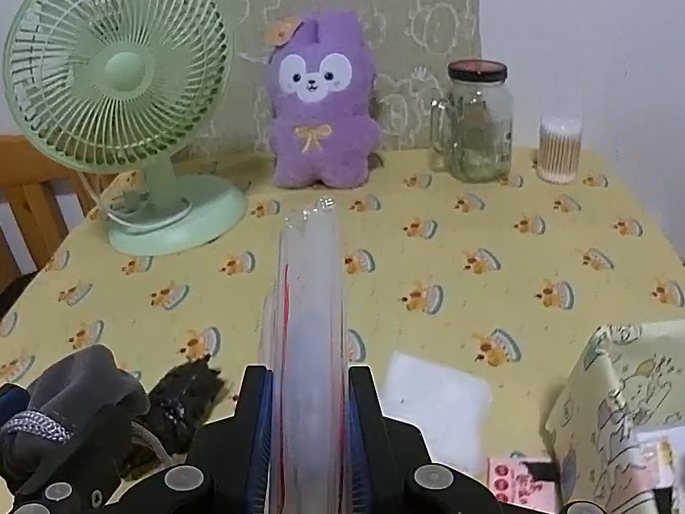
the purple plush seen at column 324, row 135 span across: 12.0 centimetres
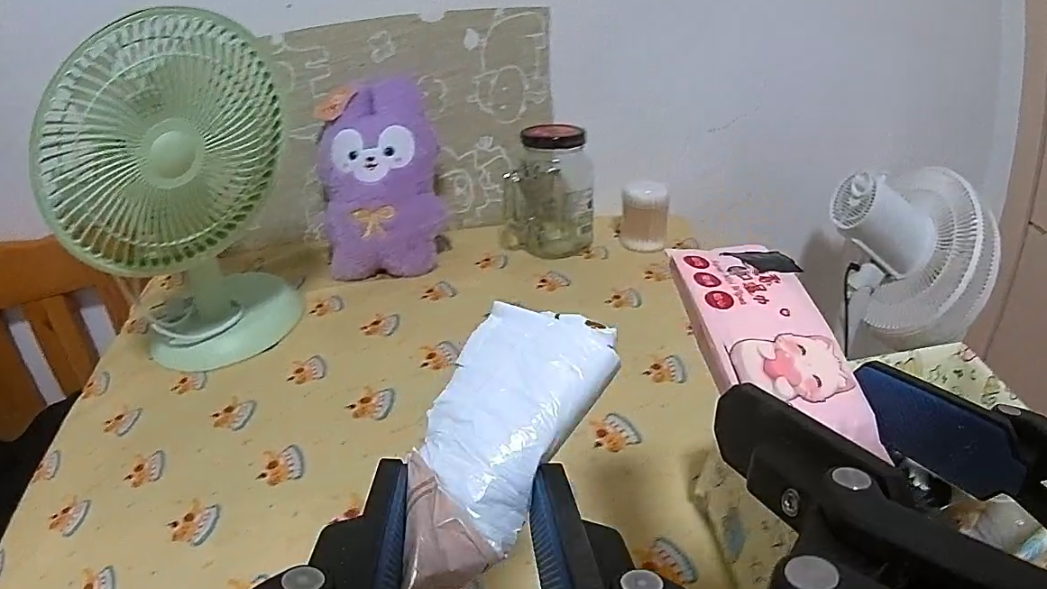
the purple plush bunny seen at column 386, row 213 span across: 12.2 centimetres
